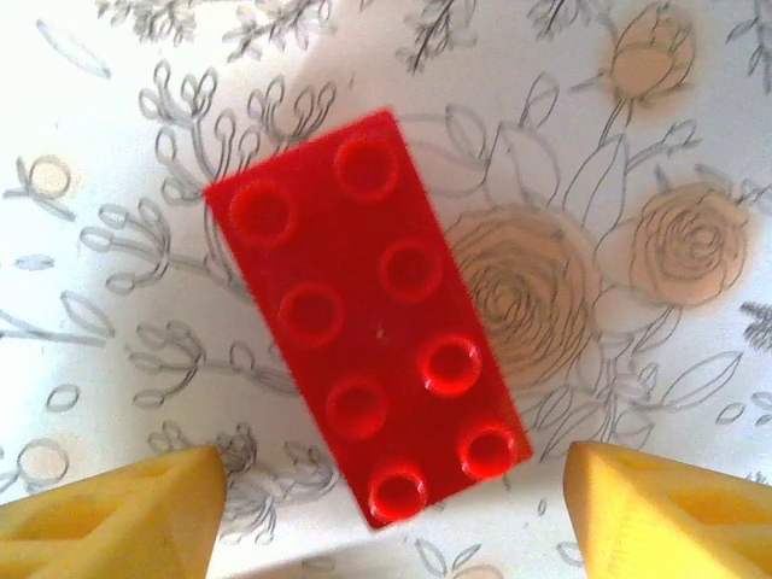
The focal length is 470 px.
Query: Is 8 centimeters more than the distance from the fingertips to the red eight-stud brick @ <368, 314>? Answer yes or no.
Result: Yes
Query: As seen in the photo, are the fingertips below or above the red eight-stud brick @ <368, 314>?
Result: Below
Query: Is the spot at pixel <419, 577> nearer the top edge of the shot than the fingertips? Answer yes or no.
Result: No
